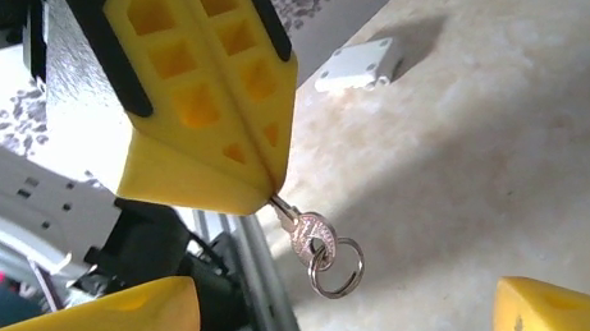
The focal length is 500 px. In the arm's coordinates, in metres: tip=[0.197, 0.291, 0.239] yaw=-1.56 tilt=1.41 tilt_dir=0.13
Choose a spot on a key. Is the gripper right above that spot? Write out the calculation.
Key: pixel (314, 240)
Spot straight below the gripper: below the image
Error right in the image ≈ -0.017 m
Error up in the image ≈ 0.026 m
Image right, in the arm's axes = (cos(yaw), sin(yaw)) = (cos(-1.56), sin(-1.56)) = (0.011, -1.000)
Image up, in the arm's axes = (-sin(yaw), cos(yaw)) = (1.000, 0.011)
Move = error right × image right + error up × image up = -0.017 × (0.011, -1.000) + 0.026 × (1.000, 0.011) = (0.026, 0.017) m
Target = tip + move = (0.197, 0.291) + (0.026, 0.017) = (0.223, 0.308) m
Distance to move = √(0.026² + 0.017²) = 0.031 m
Lined up (within 0.02 m)? 0.031 ≥ 0.02, so no
